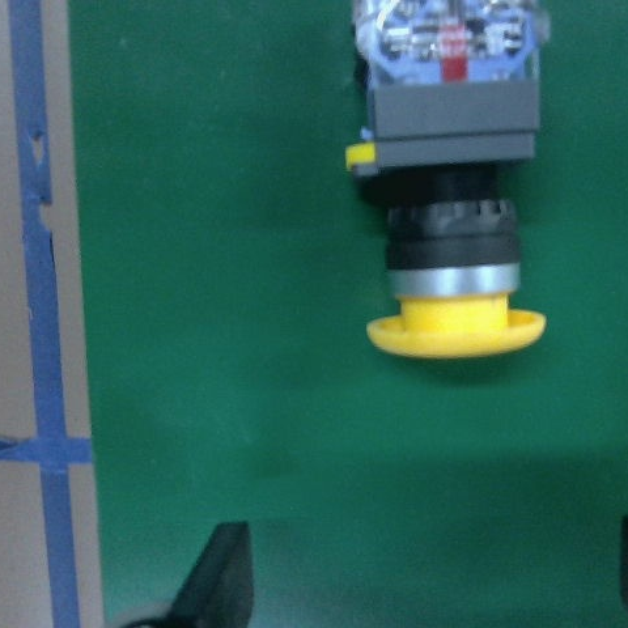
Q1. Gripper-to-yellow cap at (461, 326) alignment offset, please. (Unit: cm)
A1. 0.4 right / 5.9 up

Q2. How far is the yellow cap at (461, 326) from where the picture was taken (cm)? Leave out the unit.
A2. 12.9

